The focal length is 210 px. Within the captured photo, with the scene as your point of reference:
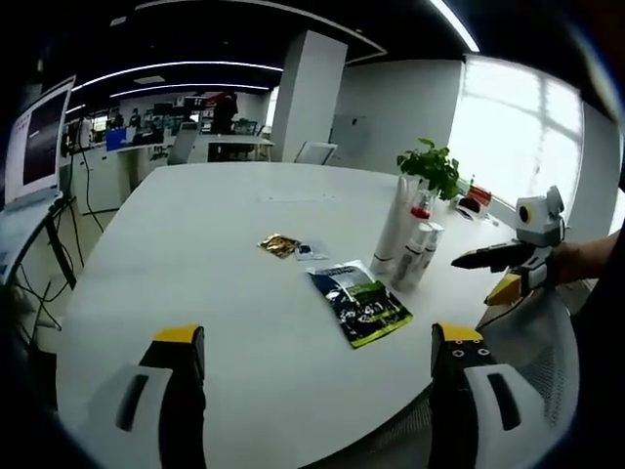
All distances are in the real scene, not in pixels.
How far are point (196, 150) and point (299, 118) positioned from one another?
151.9 cm

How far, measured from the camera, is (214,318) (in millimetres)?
228

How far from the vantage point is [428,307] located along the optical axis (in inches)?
12.28

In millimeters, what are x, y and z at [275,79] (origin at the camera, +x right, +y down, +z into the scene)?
(-1207, -4481, 4692)

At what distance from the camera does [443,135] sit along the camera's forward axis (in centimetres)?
206.8

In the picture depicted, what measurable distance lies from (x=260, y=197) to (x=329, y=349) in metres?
0.503

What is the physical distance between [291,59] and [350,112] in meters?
1.460

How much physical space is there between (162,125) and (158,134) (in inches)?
116.23

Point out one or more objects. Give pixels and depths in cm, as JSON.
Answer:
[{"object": "potted plant", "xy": [430, 168], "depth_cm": 89.2}]

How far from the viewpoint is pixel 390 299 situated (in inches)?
12.35

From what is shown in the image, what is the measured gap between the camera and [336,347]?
0.228 meters

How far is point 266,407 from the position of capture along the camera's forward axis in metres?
0.145

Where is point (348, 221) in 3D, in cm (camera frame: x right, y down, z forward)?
(8.6, -3.5, 57.4)

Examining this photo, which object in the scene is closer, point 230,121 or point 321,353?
point 321,353

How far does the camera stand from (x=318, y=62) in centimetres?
224.2

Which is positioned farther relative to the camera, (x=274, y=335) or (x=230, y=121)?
(x=230, y=121)

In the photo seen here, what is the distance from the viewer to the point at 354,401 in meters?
0.165

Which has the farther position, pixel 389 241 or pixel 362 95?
pixel 362 95
